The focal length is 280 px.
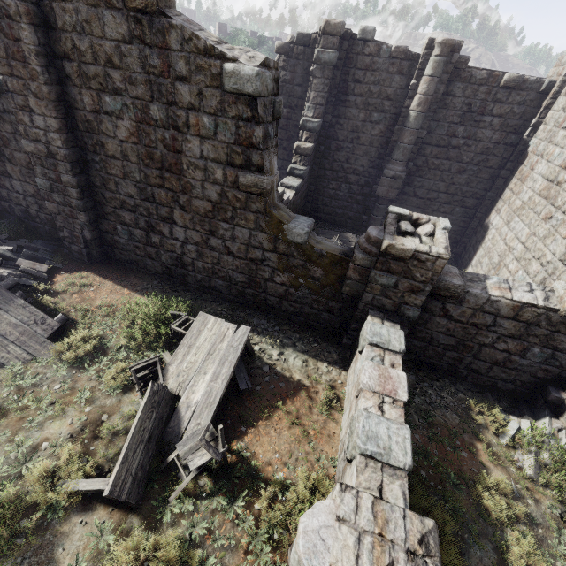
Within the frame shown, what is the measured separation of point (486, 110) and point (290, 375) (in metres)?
13.3

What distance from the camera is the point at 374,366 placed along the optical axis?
5.38m

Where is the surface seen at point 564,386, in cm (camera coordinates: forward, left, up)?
(680, -677, -250)

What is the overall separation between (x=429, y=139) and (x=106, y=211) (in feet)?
43.7

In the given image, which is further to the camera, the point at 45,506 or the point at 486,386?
the point at 486,386

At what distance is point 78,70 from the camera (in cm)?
623

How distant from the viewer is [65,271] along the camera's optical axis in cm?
862

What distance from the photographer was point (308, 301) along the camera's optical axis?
7887 millimetres

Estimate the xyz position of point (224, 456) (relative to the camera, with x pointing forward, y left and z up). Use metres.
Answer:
(4.76, 0.99, -2.92)

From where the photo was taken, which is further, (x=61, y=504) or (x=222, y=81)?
(x=222, y=81)

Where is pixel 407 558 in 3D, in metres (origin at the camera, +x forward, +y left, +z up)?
(3.27, -1.44, -3.19)

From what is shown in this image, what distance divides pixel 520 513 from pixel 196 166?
31.0 ft

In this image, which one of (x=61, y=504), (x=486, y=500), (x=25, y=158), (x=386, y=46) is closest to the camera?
(x=61, y=504)

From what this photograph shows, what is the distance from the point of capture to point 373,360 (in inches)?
221

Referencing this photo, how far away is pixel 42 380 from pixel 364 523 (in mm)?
6326

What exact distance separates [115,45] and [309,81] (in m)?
9.60

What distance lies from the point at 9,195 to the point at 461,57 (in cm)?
1697

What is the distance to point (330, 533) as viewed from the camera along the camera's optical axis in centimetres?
336

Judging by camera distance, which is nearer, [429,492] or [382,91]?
[429,492]

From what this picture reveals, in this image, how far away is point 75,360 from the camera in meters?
6.05

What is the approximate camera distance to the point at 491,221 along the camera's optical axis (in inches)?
492

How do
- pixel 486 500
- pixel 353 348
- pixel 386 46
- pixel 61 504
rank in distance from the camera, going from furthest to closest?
pixel 386 46 → pixel 353 348 → pixel 486 500 → pixel 61 504

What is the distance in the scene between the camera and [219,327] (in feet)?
21.3
